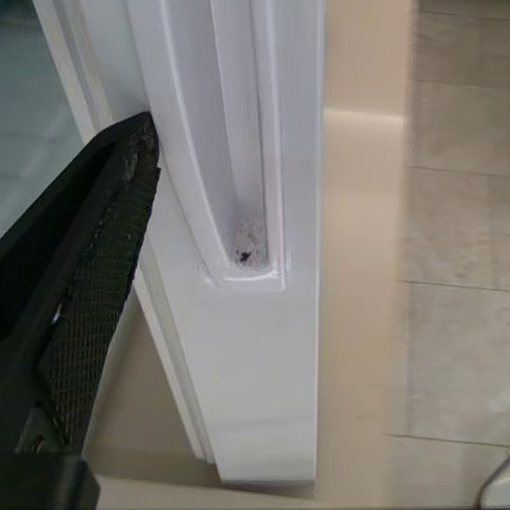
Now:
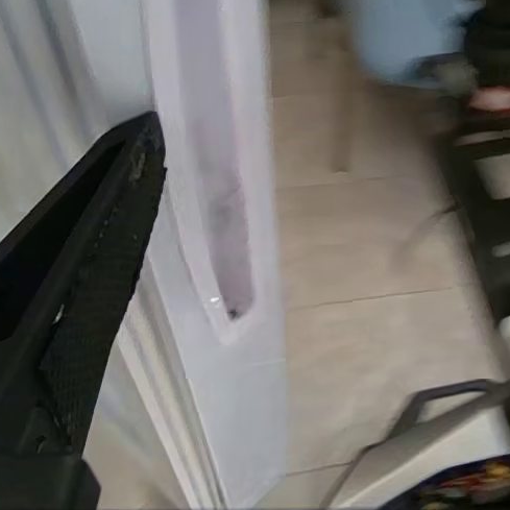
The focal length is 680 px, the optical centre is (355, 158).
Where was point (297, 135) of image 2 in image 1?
[497, 124]
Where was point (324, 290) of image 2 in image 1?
[504, 277]
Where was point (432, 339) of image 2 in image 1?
out of view
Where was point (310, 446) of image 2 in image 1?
[471, 421]
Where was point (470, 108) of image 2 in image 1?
out of view
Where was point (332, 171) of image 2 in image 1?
out of view
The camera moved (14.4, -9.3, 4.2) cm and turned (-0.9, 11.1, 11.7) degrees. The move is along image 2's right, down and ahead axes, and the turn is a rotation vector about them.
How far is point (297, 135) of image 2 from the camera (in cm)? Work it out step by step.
In image 1: (497, 124)
Lens distortion: small
Without the rotation = (497, 124) rotated by (0.9, -11.1, -11.7) degrees = (354, 100)
Shift in x = 354 − 297 = 57 px
Pixels from centre = 354 − 355 = -1 px
Depth = (focal length × move right − pixels from centre × move ahead) / shift = (680 × 14.4 − (-1) × 4.2) / 57 = (9792 − (-4.2)) / 57 = 9796.2 / 57 = 171.9 cm
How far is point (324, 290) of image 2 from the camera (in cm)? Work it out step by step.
In image 1: (504, 277)
Lens distortion: small
Without the rotation = (504, 277) rotated by (0.9, -11.1, -11.7) degrees = (390, 245)
Shift in x = 390 − 324 = 66 px
Pixels from centre = 390 − 355 = 35 px
Depth = (focal length × move right − pixels from centre × move ahead) / shift = (680 × 14.4 − 35 × 4.2) / 66 = (9792 − 147) / 66 = 9645 / 66 = 146.1 cm
